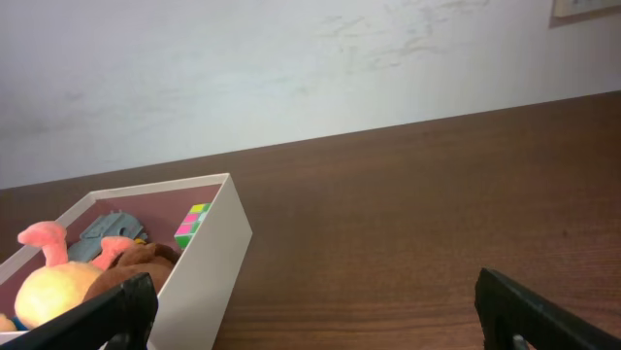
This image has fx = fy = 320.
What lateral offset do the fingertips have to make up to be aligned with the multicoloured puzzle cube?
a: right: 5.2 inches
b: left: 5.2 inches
b
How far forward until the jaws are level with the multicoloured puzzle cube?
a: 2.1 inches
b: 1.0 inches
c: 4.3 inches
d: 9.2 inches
d
